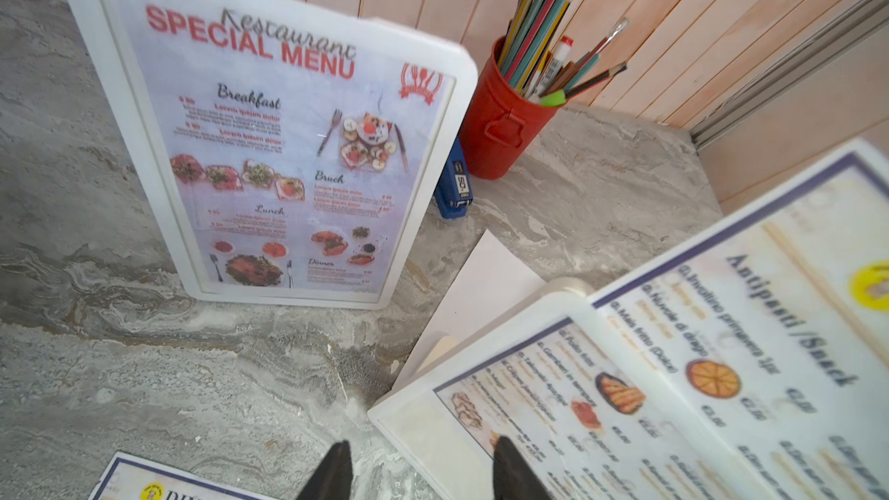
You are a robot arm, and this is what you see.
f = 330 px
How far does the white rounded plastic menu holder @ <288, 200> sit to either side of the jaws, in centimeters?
8.2 left
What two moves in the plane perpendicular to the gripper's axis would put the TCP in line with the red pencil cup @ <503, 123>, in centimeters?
8.5 right and 5.9 up
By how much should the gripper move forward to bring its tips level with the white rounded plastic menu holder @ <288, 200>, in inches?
5.4
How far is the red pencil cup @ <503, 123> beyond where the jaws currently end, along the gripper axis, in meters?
0.305
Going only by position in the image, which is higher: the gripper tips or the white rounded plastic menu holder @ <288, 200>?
the white rounded plastic menu holder @ <288, 200>
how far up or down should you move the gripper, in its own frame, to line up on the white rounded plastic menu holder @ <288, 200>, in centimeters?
3.0 up
